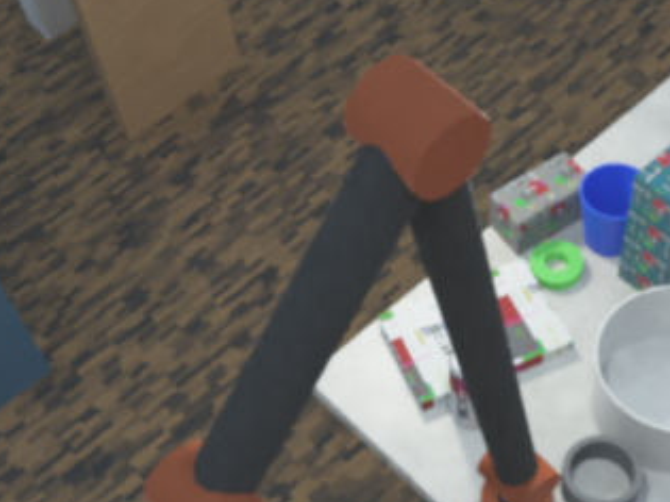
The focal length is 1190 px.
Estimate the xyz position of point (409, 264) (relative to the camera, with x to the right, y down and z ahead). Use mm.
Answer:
(166, 31, 2663)

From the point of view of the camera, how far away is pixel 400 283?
2.635 meters

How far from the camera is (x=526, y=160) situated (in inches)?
110.22

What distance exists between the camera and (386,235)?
76.6 cm

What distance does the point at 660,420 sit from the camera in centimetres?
146.6

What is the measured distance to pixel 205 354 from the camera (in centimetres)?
258.2

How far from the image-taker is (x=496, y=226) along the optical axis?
5.411 ft

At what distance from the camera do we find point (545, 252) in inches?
63.48

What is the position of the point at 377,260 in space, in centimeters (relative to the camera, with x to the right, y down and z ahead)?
(2.8, 0.6, 77.3)

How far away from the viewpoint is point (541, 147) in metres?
2.817

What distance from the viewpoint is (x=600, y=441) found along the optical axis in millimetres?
1410

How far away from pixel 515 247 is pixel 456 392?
284 mm

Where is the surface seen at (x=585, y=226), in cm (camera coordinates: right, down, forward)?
(33.3, -3.2, 159.1)

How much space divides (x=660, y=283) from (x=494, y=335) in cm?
60.4
